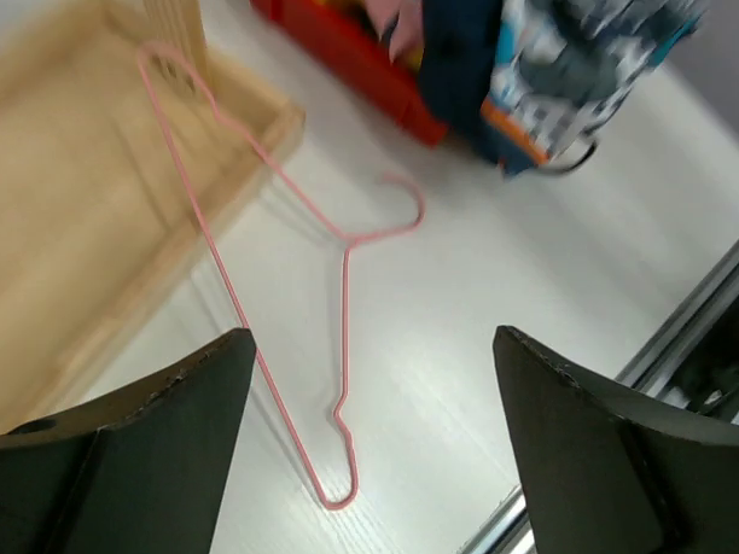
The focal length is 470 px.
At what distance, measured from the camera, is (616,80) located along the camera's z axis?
1.033 ft

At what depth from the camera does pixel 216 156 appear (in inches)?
17.18

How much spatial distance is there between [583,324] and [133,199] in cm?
44.5

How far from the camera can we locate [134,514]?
0.078 m

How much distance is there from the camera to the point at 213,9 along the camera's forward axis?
1.639 ft

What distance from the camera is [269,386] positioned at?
1.282ft

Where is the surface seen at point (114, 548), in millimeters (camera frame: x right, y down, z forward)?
(-41, 44, 74)

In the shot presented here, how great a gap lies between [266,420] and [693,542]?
35.8 centimetres

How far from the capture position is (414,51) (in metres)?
0.388

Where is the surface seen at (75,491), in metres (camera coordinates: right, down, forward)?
(-0.040, 0.029, 0.063)

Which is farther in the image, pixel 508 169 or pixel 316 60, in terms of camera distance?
pixel 316 60

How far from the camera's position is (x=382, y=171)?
1.563 feet

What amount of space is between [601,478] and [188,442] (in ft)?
0.268

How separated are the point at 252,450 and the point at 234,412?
0.270 meters

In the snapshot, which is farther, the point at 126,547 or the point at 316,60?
the point at 316,60

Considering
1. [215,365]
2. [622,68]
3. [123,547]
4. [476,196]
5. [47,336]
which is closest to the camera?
[123,547]

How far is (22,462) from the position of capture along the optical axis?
0.054 meters

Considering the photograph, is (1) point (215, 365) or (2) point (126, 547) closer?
(2) point (126, 547)

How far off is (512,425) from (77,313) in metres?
0.362

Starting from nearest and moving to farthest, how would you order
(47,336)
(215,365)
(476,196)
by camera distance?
(215,365) < (47,336) < (476,196)

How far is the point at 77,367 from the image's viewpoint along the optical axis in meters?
0.338

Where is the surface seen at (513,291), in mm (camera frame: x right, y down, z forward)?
(144, 14, 465)

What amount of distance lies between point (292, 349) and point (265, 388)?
0.129ft
